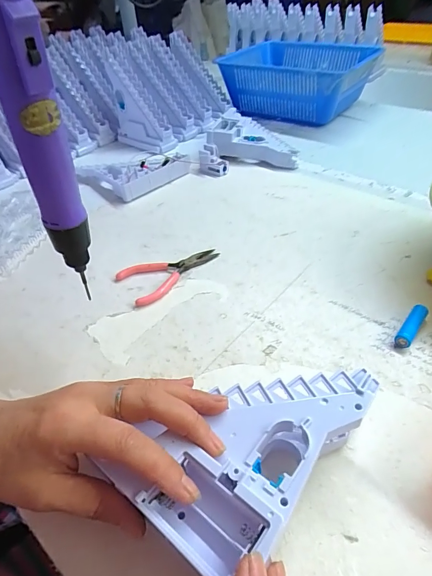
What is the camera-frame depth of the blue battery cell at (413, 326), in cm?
34.1
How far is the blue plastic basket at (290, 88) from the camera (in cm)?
81.9
